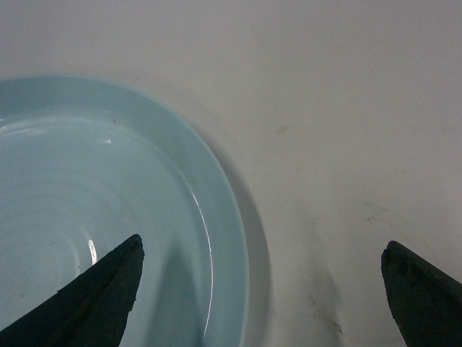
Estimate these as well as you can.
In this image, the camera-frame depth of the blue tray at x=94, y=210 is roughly 5 in.
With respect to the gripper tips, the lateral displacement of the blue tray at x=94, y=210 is 3 in left.
